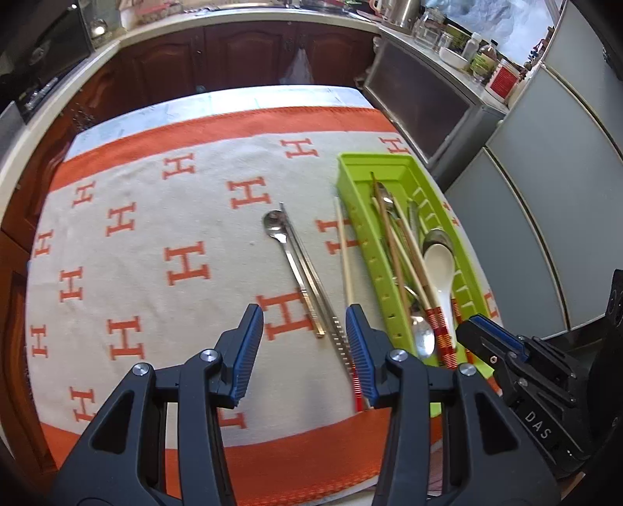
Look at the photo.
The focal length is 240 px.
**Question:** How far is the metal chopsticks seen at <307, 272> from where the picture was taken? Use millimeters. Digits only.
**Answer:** 243

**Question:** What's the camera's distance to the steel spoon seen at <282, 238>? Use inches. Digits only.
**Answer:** 10.1

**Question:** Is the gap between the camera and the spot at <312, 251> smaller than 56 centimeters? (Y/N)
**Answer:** Y.

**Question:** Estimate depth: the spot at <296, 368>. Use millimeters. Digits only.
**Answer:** 200

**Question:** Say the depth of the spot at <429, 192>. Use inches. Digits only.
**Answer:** 11.0

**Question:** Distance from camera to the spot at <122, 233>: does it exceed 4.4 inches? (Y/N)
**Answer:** Y.

